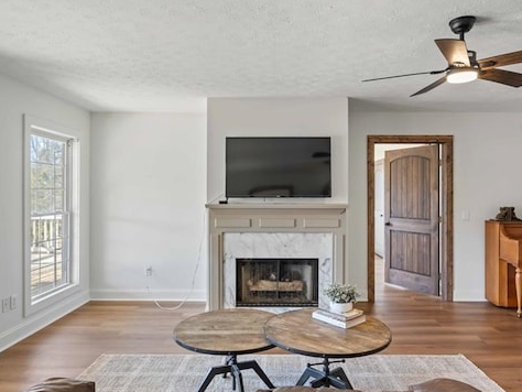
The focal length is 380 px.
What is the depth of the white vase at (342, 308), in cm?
245.3
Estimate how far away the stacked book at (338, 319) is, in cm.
243.4
